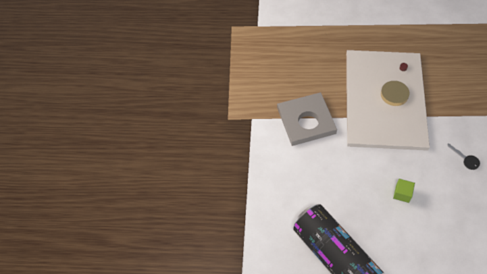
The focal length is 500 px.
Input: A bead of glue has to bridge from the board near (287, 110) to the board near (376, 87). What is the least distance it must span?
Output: 0.7 inches
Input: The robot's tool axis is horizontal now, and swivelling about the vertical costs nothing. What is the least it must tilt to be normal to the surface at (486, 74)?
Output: 90 degrees
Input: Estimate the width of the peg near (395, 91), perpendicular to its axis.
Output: 1.8 inches
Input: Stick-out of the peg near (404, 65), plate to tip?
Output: 0.3 inches
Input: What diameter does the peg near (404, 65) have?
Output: 0.5 inches
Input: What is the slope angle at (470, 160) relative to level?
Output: 0 degrees
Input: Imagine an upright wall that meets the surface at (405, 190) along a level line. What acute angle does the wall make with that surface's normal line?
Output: 1 degree
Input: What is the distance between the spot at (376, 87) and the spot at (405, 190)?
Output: 7.7 inches
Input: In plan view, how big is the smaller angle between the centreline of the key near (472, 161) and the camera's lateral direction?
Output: 40 degrees
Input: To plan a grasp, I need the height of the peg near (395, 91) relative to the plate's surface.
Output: 0.3 inches
